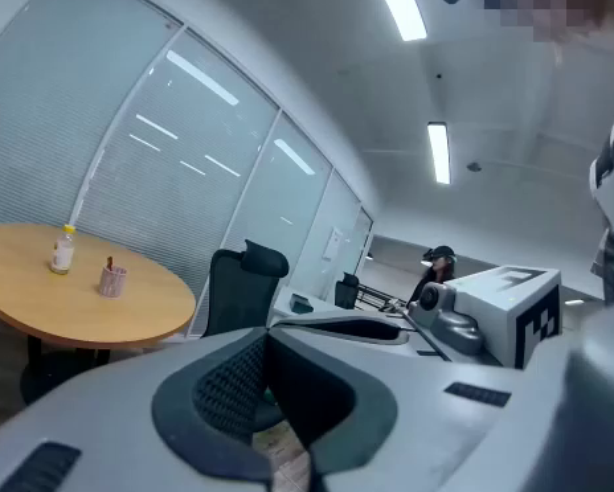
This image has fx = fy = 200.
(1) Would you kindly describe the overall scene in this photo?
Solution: This is a tilted, wide-angle view of an indoor room that looks like an office, with glass partitions along one side. A round wooden table and dark mesh-backed chairs stand on the left, while a person in a dark cap is in the background. Grey and black gripper parts fill much of the foreground, and a white piece with a black-and-white pattern is on the right.
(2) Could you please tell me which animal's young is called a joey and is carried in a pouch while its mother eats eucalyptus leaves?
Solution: That animal is the koala.
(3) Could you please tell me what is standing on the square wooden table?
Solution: The table is actually round; a bottle and a cup-like container.
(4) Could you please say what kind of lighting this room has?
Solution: Bright white ceiling lights.
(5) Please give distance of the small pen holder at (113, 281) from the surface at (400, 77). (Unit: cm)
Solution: 326 cm
